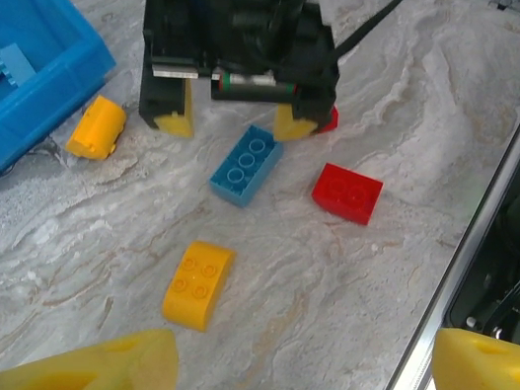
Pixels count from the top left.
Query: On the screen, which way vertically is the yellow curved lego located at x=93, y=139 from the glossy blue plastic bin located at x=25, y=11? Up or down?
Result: down
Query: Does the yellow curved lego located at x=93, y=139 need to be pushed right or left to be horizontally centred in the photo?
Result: right
